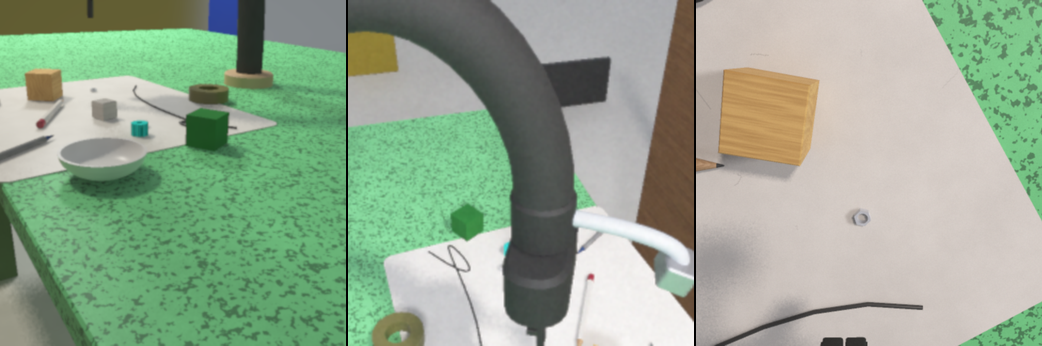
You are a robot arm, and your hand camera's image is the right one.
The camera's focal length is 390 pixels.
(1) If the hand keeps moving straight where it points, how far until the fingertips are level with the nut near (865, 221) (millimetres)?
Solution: 115 mm.
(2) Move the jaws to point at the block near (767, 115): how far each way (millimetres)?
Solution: Left by 42 mm and up by 71 mm.
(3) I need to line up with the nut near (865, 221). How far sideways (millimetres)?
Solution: Right by 6 mm.
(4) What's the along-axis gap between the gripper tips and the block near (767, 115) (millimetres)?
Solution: 77 mm.
